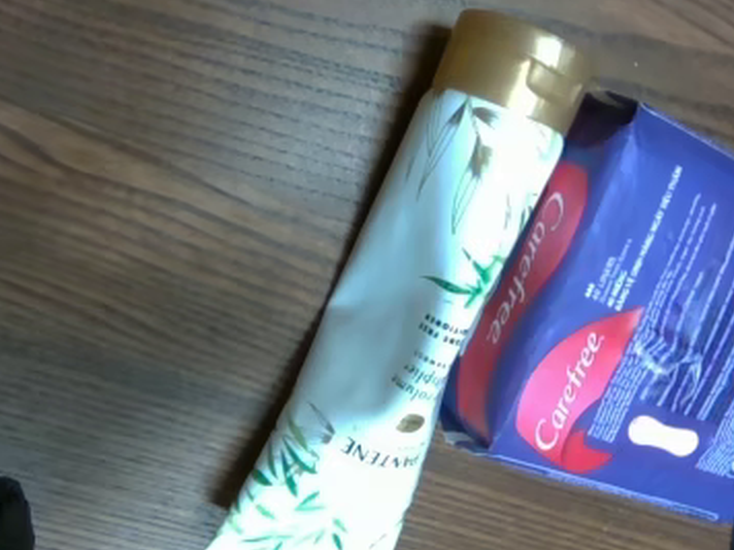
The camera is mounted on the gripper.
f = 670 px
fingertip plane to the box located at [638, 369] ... 112 mm.
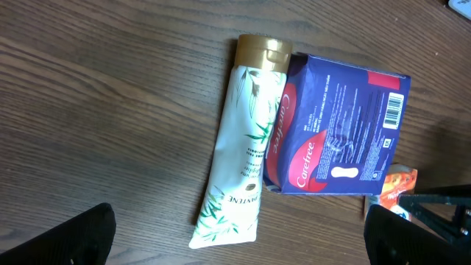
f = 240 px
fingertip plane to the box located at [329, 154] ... 110 mm.
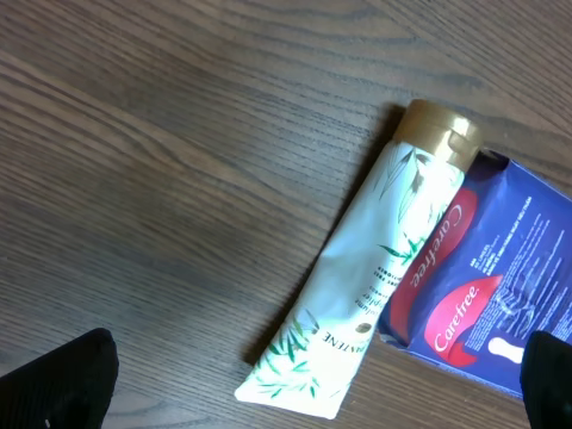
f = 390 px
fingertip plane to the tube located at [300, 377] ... 97 mm.
